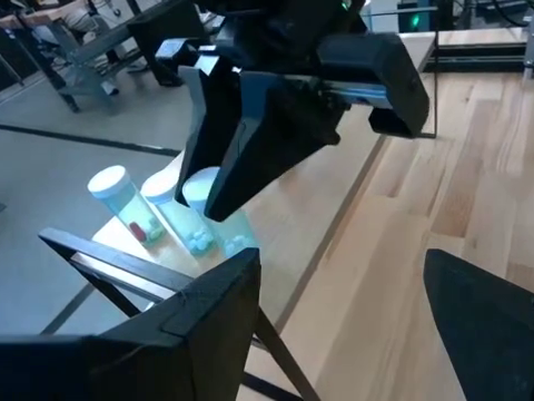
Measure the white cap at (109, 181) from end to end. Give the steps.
True size ≈ 2.5 cm
Edge pixels: (91, 192), (125, 172)
Size in pixels = √((125 - 91)² + (192 - 172)²) = 39 px
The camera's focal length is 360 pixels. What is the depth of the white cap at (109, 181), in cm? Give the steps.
Depth = focal length × true size / size in pixels = 360 × 2.5 / 39 = 23.1 cm
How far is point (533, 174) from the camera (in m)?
0.434
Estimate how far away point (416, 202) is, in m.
0.445
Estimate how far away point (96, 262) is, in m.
0.258
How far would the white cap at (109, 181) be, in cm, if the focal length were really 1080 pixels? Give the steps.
Depth = focal length × true size / size in pixels = 1080 × 2.5 / 39 = 69.2 cm
